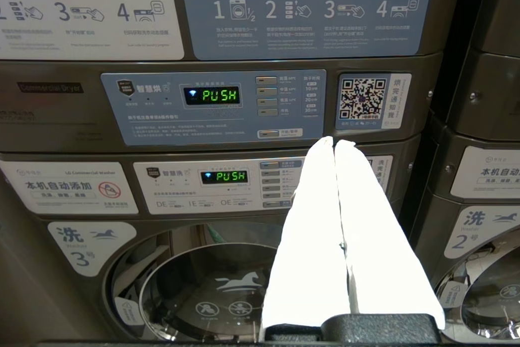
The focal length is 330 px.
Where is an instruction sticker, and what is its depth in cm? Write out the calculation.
Location: (59, 187)
Endpoints: (12, 186), (129, 189)
Size in the image = √((129 - 12)² + (189 - 186)²) = 117 px
Physical size ≈ 19.5 cm
Depth = focal length × physical size / size in the image = 330 × 19.5 / 117 = 55.0 cm
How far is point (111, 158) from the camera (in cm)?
48.4
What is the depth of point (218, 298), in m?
0.732
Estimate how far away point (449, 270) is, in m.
0.721
